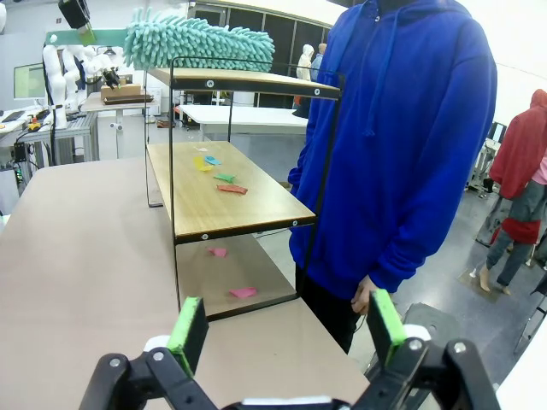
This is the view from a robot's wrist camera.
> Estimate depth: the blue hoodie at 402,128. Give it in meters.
Around 0.487 m
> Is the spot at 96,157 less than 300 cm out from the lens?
Yes
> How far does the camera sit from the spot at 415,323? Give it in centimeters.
Around 106.4 cm
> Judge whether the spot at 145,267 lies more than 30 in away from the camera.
No
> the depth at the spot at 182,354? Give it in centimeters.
Around 10.8 cm
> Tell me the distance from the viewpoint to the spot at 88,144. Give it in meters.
Around 1.965 m
